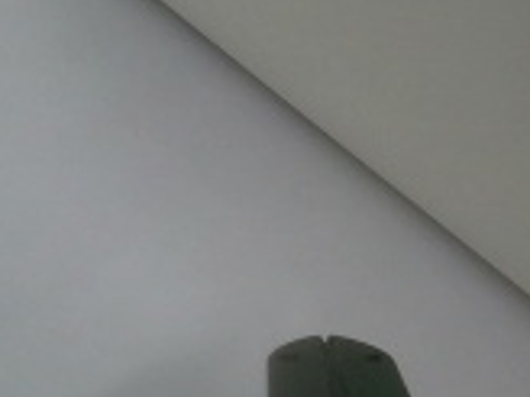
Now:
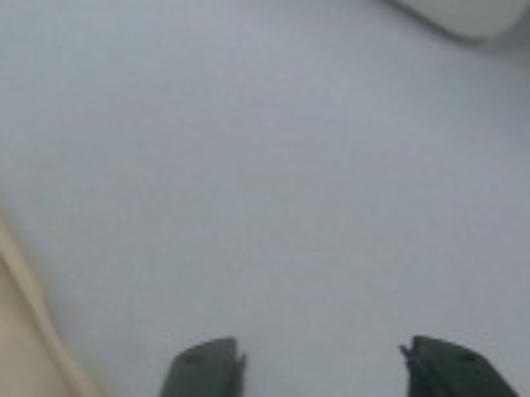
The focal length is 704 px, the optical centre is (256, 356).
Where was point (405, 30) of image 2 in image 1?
out of view
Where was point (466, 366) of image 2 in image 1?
on the gripper
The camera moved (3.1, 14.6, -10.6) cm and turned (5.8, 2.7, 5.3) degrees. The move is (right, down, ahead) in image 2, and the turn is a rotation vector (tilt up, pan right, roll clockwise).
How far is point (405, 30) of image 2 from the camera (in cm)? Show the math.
In image 1: out of view, so can't triangulate
Depth by eye ≈ 24.3 cm
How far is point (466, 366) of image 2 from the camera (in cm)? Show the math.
In image 1: it moves with the camera, so can't triangulate
Depth by eye ≈ 9.5 cm
